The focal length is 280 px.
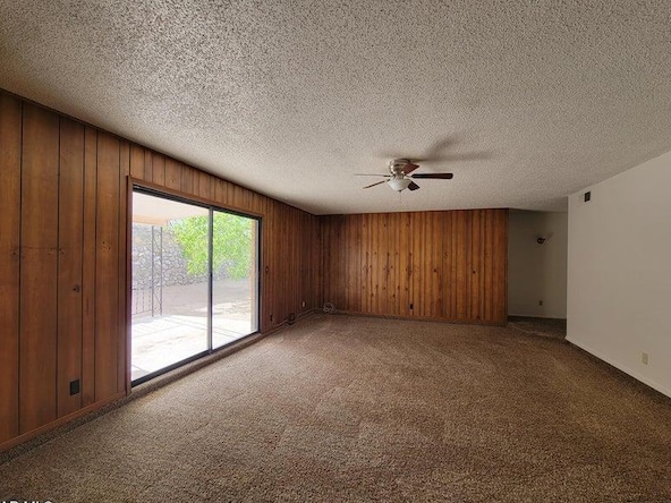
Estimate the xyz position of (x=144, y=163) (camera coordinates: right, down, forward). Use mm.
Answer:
(-1748, -796, 2549)

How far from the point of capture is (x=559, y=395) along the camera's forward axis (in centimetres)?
259

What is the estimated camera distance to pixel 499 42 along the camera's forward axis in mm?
1322

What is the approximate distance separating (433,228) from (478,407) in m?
4.08

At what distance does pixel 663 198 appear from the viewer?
270 centimetres

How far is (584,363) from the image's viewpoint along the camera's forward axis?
342 centimetres

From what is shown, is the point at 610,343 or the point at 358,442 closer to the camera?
the point at 358,442

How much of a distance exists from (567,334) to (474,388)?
8.83ft

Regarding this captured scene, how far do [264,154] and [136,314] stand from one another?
2610 millimetres

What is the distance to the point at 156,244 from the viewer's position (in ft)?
10.7

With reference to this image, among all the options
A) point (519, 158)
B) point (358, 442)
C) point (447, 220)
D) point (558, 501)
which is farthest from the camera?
point (447, 220)

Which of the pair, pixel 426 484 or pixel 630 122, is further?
pixel 630 122

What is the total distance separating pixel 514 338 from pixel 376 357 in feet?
8.12

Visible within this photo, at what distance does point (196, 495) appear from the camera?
4.66 feet

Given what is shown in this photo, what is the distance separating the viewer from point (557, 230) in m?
6.03

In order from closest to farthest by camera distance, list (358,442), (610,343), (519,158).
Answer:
(358,442) → (519,158) → (610,343)

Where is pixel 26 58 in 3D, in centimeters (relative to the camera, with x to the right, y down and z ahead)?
(-153, -96, 138)

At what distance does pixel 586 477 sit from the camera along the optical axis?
1605 mm

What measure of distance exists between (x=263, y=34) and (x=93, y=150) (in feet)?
5.88

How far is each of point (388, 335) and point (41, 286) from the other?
412 centimetres

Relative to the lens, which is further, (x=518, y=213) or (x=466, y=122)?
(x=518, y=213)

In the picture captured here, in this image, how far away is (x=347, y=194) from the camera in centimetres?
445

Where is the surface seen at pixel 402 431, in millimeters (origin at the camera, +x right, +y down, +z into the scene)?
(485, 1308, 2028)
